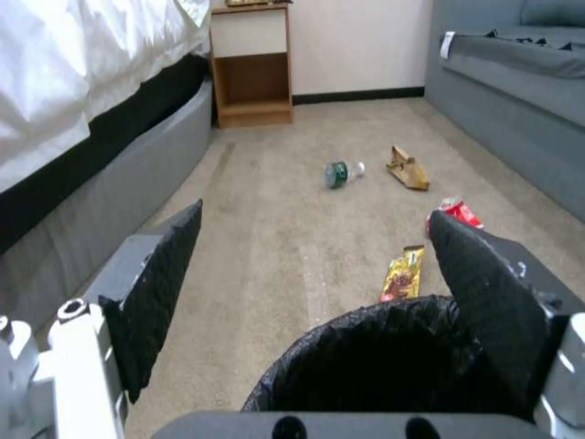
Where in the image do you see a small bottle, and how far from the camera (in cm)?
341,172, 101.0 cm
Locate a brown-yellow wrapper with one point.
403,275
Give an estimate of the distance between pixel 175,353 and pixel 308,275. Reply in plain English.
That's roughly 31.9 cm.
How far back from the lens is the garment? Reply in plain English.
I don't see any garment in this image.
